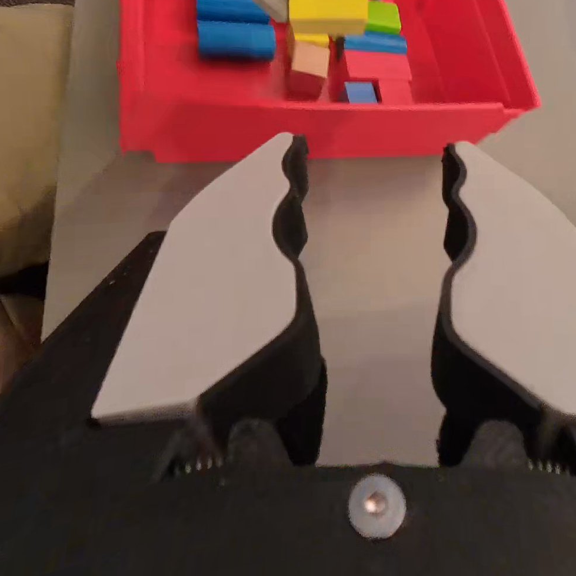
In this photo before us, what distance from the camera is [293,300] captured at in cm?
8.0

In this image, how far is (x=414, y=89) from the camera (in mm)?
411

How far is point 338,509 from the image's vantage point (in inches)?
2.18

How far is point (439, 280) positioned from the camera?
0.378m

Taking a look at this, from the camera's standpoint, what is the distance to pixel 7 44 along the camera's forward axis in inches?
15.03

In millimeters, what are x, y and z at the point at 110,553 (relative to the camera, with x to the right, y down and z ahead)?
(-16, 24, 56)

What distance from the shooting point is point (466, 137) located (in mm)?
359

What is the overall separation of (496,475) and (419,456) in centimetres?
31.6

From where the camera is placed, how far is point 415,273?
0.377 metres

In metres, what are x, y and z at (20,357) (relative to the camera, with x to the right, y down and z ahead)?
(-0.177, 0.039, 0.387)

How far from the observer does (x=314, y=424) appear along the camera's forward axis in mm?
344

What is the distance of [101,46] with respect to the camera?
1.234ft

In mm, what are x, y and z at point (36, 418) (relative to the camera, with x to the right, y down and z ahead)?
(-30, 15, 72)
